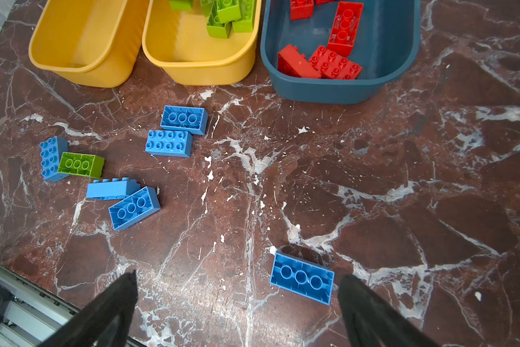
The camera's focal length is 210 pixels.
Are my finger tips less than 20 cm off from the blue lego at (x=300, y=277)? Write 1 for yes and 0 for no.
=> 1
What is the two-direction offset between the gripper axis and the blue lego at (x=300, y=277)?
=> right: 7.7 cm, then down: 12.4 cm
